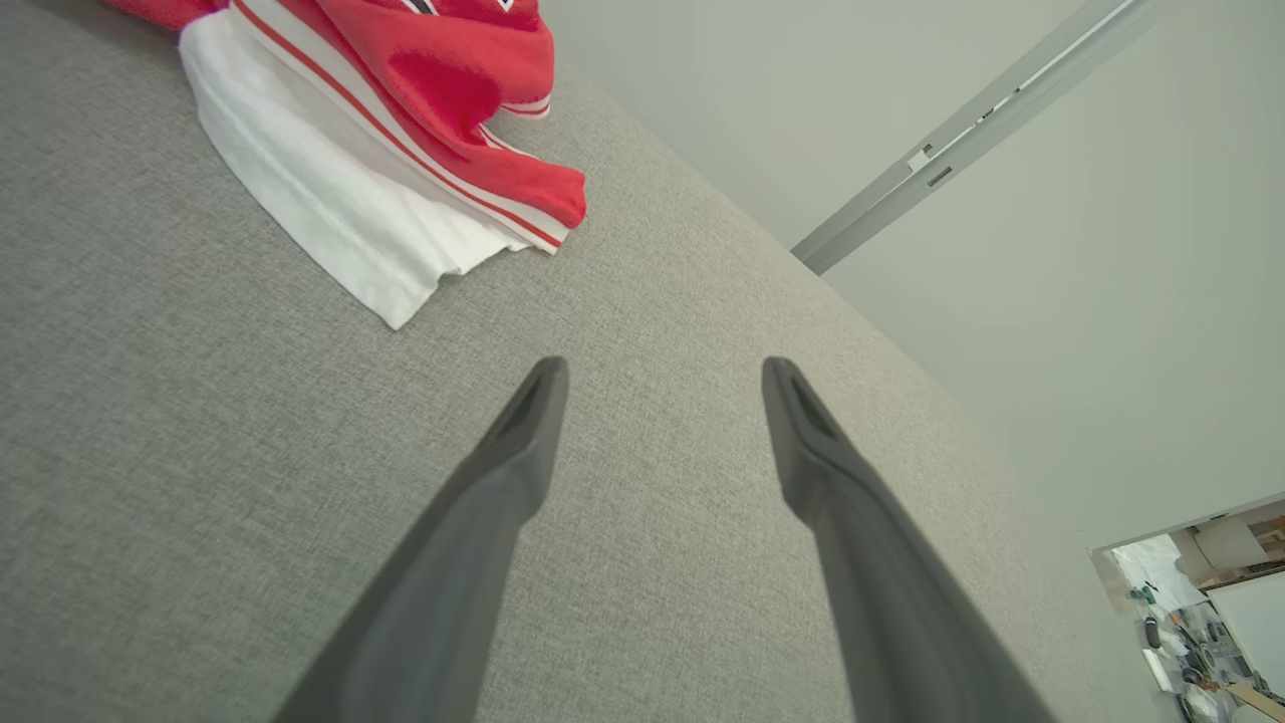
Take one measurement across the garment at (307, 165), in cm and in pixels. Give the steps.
True span ≈ 12.3 cm
Opposite edges: (185, 69), (444, 273)
Span in the image = √((444 - 185)² + (273 - 69)²) = 330 px
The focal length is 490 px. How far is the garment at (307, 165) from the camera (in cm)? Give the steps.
Distance = focal length · true span / span in the image = 490 · 12.3 / 330 = 18.3 cm
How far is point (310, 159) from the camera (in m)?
0.174
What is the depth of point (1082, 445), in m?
0.924
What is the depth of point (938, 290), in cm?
80.8
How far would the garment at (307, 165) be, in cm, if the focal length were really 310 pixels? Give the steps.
Distance = focal length · true span / span in the image = 310 · 12.3 / 330 = 11.6 cm
